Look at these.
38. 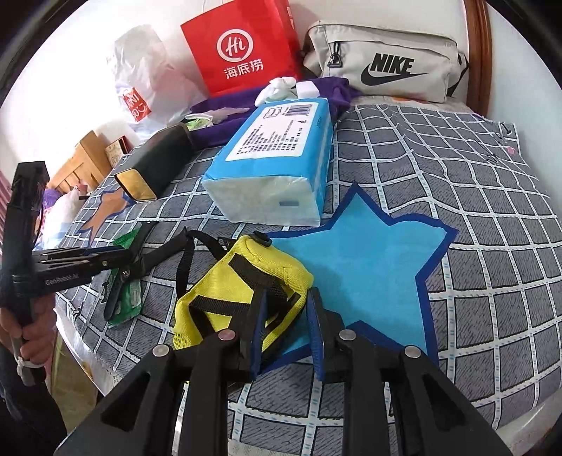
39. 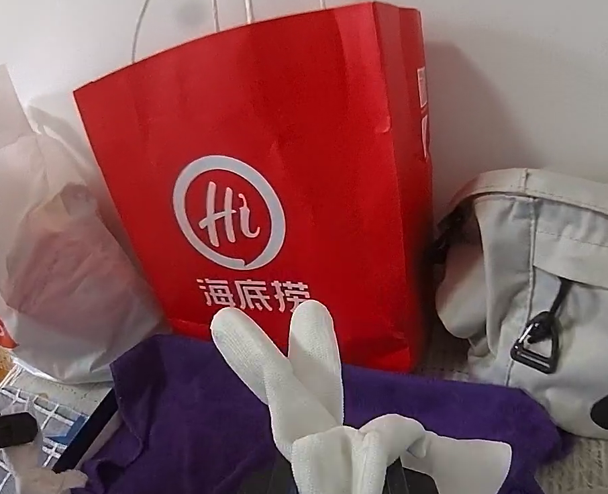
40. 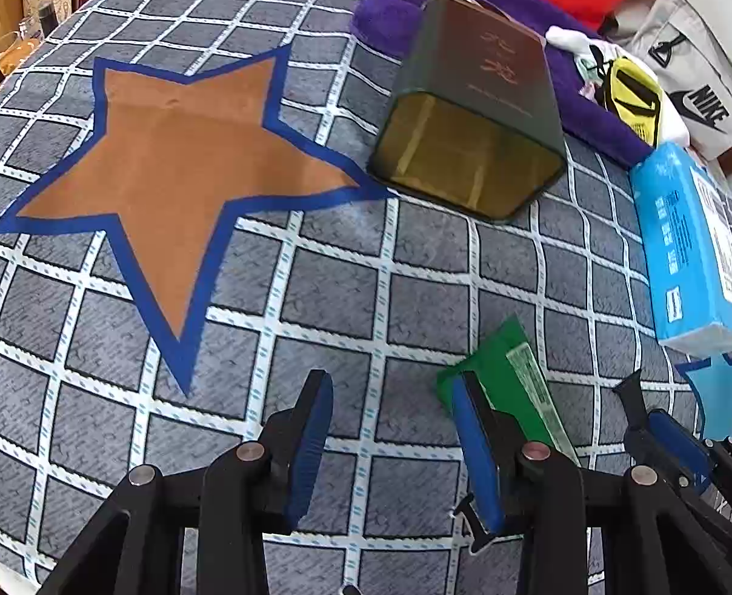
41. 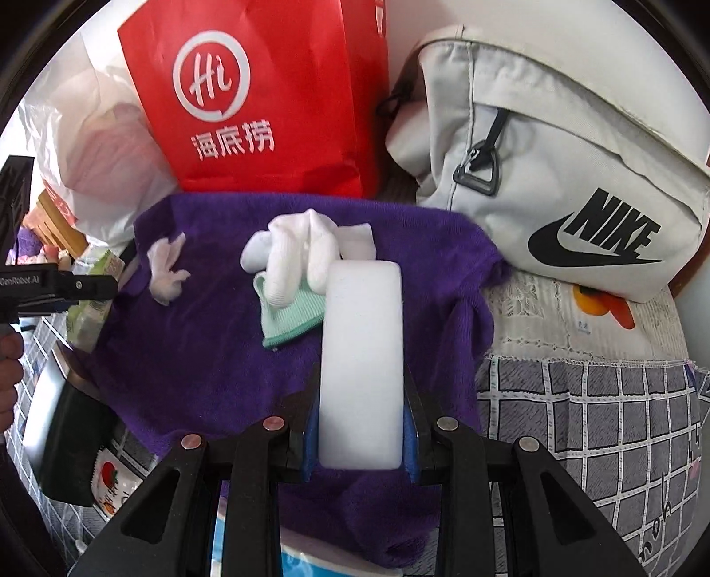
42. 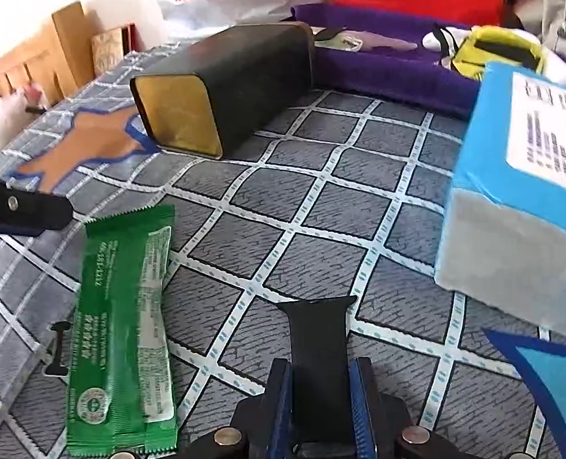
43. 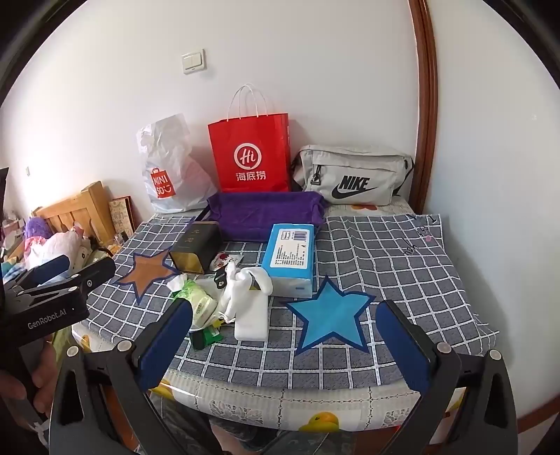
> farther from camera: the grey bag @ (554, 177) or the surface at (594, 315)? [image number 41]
the surface at (594, 315)
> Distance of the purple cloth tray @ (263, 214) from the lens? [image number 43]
approx. 62.1 cm
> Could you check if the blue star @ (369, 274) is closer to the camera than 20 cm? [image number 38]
yes
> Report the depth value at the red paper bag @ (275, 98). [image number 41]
approx. 14.9 cm
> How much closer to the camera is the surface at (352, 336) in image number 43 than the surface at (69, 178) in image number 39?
7.5 cm
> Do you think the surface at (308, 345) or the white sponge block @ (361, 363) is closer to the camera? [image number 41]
the white sponge block @ (361, 363)
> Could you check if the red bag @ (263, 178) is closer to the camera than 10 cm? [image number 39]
no
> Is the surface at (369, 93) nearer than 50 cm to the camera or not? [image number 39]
yes
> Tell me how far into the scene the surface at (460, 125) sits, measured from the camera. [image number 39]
approx. 30.6 cm
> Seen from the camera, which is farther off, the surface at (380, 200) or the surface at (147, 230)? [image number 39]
the surface at (147, 230)
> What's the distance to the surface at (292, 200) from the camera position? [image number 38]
approx. 15.6 cm
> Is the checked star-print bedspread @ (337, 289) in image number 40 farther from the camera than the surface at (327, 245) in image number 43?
no
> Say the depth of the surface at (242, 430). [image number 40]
approx. 12.5 cm
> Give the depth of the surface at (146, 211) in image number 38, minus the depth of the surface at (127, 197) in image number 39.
-4.6 cm
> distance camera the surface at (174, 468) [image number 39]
approx. 27.4 cm
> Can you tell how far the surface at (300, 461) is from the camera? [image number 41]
approx. 6.5 cm
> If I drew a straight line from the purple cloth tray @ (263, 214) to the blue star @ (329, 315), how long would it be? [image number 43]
approx. 37.1 cm
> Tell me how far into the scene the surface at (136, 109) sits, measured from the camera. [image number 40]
approx. 15.0 cm
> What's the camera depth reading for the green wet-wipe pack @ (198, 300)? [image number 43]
approx. 31.6 cm
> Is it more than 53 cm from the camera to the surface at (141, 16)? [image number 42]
yes
